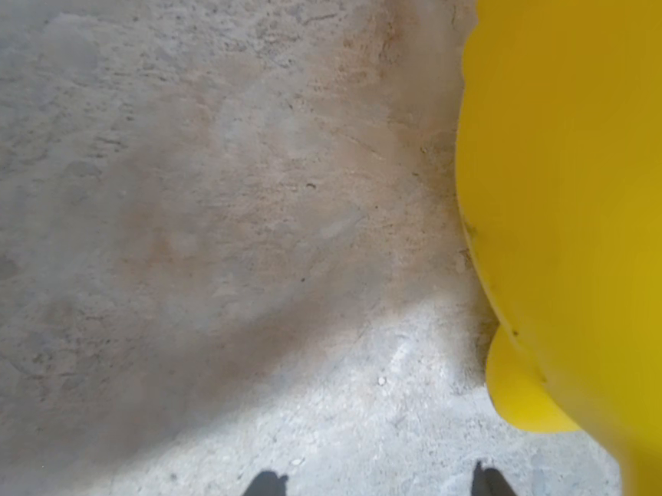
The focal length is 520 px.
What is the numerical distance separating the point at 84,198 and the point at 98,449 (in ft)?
0.162

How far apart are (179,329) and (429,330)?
0.061 metres

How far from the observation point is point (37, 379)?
11.1cm

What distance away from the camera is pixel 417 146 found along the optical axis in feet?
0.415

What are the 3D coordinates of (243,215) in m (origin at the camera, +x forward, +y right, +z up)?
(0.117, -0.019, 0.007)

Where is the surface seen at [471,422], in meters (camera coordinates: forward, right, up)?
(0.146, 0.040, -0.045)

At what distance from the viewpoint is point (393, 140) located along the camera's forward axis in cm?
12.4

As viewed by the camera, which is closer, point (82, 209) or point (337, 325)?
point (82, 209)

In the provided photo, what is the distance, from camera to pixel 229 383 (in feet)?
0.404

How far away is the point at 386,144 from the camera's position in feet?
0.407

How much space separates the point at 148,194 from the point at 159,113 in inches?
0.63

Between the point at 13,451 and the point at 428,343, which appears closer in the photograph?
the point at 13,451

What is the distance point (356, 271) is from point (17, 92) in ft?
0.254

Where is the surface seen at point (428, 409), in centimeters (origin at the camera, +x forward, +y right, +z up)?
(14.1, 2.7, -4.0)

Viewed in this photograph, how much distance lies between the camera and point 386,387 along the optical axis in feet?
0.445

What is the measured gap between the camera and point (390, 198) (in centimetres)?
12.7

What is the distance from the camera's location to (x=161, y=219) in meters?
0.112

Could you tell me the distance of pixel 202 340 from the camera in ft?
0.392

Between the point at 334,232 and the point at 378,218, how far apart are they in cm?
1.2

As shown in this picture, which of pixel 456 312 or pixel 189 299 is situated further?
pixel 456 312

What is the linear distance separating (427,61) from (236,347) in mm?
78
